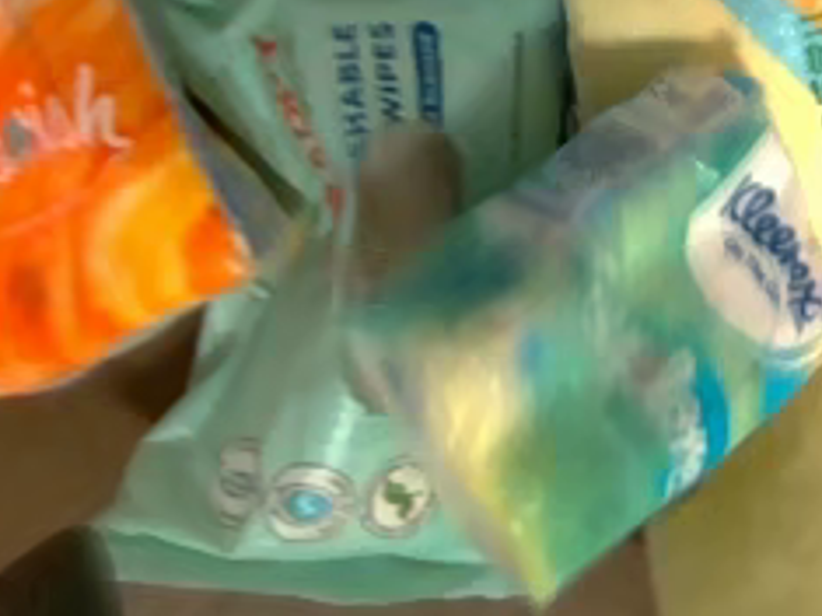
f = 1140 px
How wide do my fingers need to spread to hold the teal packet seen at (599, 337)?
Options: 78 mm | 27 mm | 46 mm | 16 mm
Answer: 78 mm
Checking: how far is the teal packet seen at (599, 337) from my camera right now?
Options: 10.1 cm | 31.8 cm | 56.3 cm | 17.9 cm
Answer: 17.9 cm
